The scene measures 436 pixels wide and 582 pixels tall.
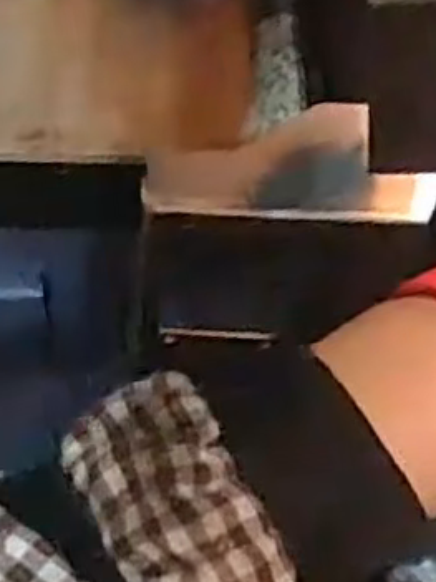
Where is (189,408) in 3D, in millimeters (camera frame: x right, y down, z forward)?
(-8, 29, 266)

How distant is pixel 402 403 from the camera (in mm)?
273

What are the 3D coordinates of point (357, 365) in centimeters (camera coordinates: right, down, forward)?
(3.6, 1.9, 27.6)

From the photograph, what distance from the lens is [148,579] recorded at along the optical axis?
0.808 ft

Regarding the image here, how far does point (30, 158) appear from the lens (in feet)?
1.368

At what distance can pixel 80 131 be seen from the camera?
41.9 cm

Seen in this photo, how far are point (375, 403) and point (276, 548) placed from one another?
0.150 feet

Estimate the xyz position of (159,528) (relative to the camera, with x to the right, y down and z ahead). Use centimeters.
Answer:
(-1.4, 5.4, 24.4)

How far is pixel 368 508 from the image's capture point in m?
1.125

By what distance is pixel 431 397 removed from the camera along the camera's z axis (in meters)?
0.273

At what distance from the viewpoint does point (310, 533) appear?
3.711 ft

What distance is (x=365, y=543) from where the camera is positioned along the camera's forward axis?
113.0 centimetres

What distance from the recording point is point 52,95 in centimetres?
42.8

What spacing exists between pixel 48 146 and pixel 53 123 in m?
0.011
